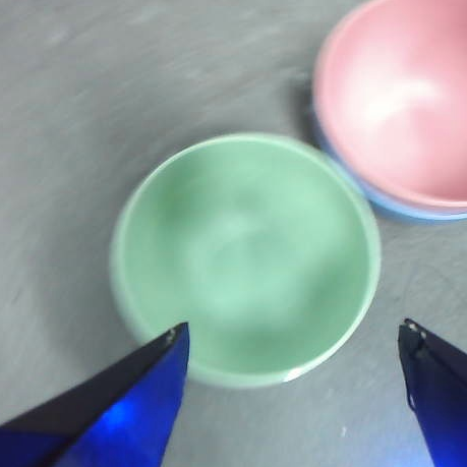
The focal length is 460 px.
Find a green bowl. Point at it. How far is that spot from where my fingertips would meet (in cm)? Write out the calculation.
Where the fingertips would meet: at (299, 353), depth ≈ 12.3 cm
Green bowl: at (243, 241), depth ≈ 33.9 cm
Ahead = object depth - fingertip depth = 33.9 - 12.3 = 21.6 cm
Right of the fingertips ≈ -3.9 cm
Down from the fingertips ≈ -3.0 cm
Total distance = √(ahead² + right² + down²) = √(21.6² + (-3.9)² + (-3.0)²) = 22.2 cm
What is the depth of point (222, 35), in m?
0.399
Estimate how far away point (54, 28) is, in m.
0.396
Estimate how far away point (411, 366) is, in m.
0.104
